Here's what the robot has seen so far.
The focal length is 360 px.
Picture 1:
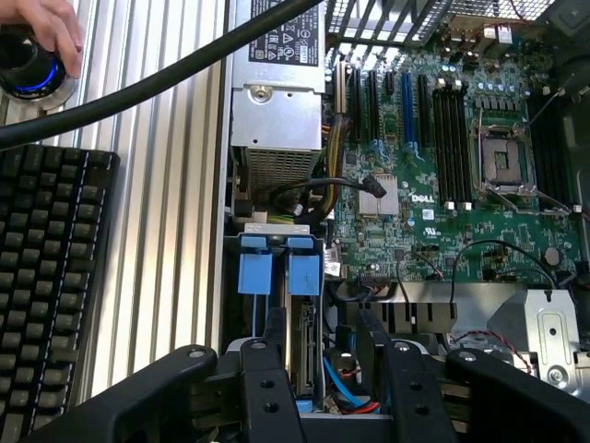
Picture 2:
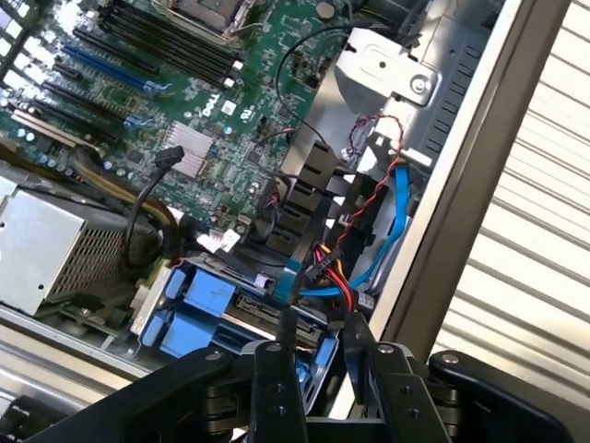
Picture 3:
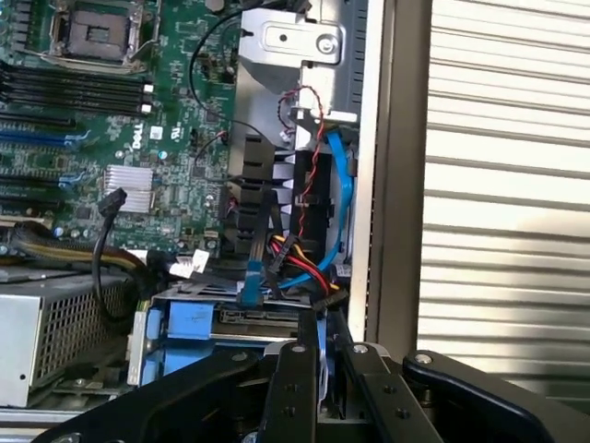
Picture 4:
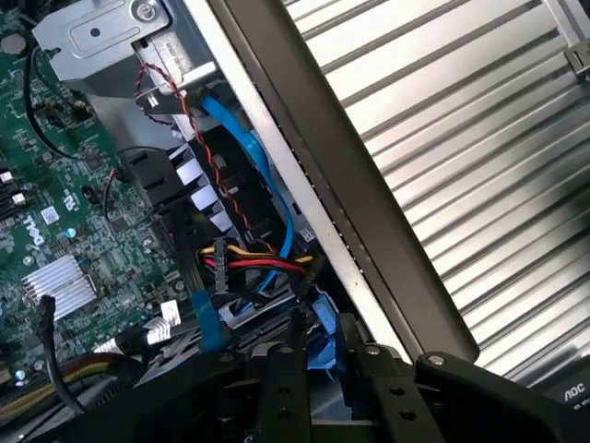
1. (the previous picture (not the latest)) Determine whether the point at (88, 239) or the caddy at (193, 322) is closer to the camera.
The caddy at (193, 322).
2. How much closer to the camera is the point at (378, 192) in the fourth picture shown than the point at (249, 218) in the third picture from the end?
7.2 inches.
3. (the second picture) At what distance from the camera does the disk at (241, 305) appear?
9.4 inches.
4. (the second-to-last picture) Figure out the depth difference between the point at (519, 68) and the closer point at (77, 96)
2.6 inches.
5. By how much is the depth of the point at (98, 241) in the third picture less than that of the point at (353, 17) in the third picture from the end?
4.4 inches.
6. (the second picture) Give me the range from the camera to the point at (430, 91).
12.5 inches.
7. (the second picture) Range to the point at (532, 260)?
16.5 inches.
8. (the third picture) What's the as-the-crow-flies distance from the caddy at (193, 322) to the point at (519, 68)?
18.2 inches.
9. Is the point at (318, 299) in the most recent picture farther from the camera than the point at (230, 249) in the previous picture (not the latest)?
No.
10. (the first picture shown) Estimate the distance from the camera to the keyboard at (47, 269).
13.5 inches.
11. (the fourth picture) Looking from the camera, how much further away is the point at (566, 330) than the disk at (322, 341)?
6.2 inches.
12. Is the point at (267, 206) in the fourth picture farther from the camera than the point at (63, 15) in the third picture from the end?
No.
